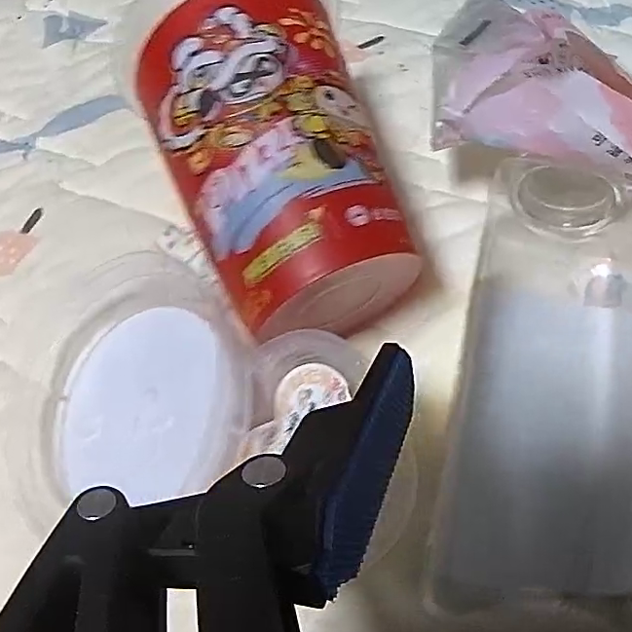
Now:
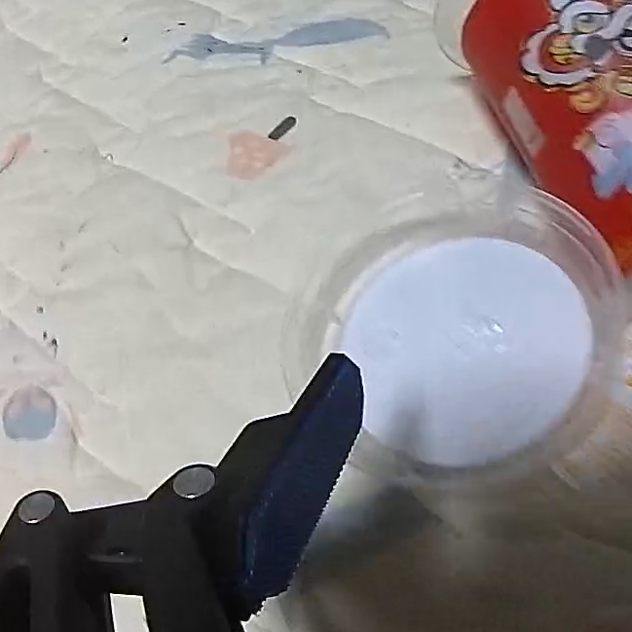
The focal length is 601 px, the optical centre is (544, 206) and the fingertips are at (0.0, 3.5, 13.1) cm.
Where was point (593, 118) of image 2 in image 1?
[205, 178]
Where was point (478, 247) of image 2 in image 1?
[159, 317]
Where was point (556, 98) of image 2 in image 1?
[181, 162]
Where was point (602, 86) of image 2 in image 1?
[211, 142]
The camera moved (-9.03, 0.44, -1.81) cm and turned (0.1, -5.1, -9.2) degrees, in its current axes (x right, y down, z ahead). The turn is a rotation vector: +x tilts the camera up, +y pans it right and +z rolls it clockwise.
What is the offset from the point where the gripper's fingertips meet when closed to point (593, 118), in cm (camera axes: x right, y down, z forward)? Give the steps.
Match in image 1: (205, 178)
Lens distortion: too large to triangulate
Depth by eye ≈ 17.0 cm
Right of the camera = (x − centre x) × depth / focal length = (593 − 544) × 17.0 / 601 = 1.4 cm
Down from the camera = (y − centre y) × depth / focal length = (118 − 206) × 17.0 / 601 = -2.5 cm
From the fingertips = (right, down, depth) − fingertips = (1.4, -2.5, 17.0) − (0.0, 3.5, 13.1) = (1.4, -6.0, 3.9) cm
Between the fingers? no
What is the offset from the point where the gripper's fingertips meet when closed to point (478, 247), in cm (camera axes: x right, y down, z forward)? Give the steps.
Match in image 1: (159, 317)
Lens distortion: too large to triangulate
Depth by eye ≈ 20.1 cm
Right of the camera = (x − centre x) × depth / focal length = (478 − 544) × 20.1 / 601 = -2.2 cm
Down from the camera = (y − centre y) × depth / focal length = (247 − 206) × 20.1 / 601 = 1.4 cm
From the fingertips = (right, down, depth) − fingertips = (-2.2, 1.4, 20.1) − (0.0, 3.5, 13.1) = (-2.2, -2.1, 7.0) cm
Between the fingers? no
